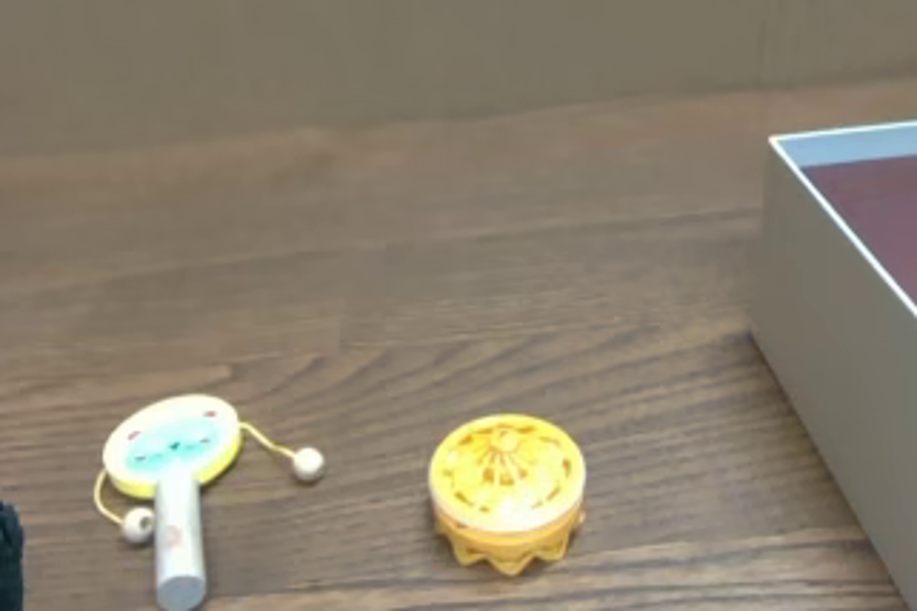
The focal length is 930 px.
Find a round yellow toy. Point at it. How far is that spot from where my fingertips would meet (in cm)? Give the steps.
Where the fingertips would meet: at (469, 549), depth: about 9.5 cm
Round yellow toy: at (507, 475), depth: about 30.4 cm
Forward = object depth - fingertip depth = 30.4 - 9.5 = 20.9 cm
Right of the fingertips: about 1.0 cm
Down from the fingertips: about 5.0 cm
Distance = sqrt(forward^2 + right^2 + down^2) = sqrt(20.9^2 + 1.0^2 + 5.0^2) = 21.5 cm
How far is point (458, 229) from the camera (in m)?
0.490
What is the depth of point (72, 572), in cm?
30.8
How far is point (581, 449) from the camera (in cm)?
34.2
